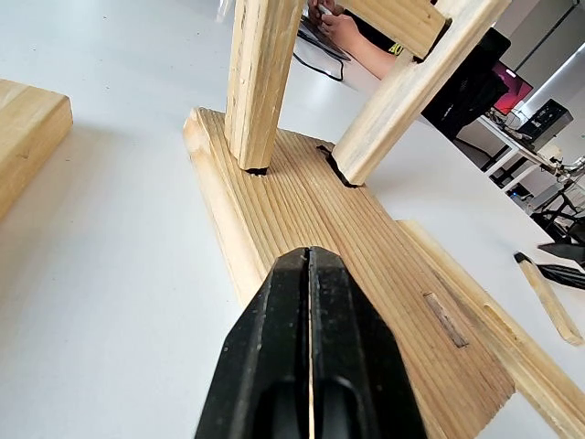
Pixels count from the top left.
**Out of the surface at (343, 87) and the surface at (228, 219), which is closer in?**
surface at (228, 219)

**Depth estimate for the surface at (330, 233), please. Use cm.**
17.1

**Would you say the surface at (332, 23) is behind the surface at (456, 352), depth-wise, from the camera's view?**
Yes

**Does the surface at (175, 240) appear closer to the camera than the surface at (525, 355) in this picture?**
Yes

